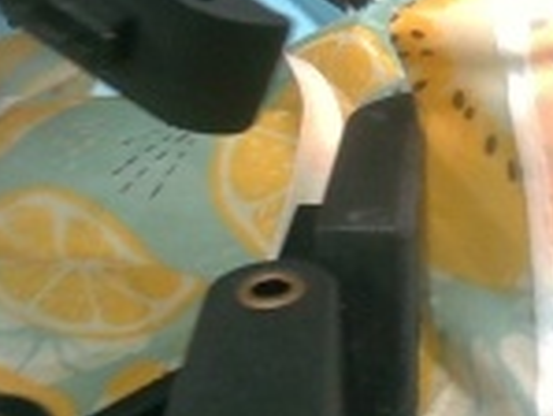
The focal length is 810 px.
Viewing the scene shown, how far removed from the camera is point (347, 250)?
0.073 meters

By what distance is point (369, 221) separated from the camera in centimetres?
7.3

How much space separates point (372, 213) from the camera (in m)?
0.074

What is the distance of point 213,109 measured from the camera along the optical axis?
0.397 feet

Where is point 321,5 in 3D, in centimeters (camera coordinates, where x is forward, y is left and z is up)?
(50.2, -2.8, 12.7)

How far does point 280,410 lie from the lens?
58mm

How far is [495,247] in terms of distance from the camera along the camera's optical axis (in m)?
0.090

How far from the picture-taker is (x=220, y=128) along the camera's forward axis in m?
0.123

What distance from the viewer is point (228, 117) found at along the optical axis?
12.2 centimetres

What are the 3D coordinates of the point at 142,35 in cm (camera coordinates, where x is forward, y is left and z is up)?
(11.5, 1.8, 2.4)

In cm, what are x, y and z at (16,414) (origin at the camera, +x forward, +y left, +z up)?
(6.3, 1.8, -1.4)

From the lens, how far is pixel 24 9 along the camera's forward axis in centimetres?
12.0
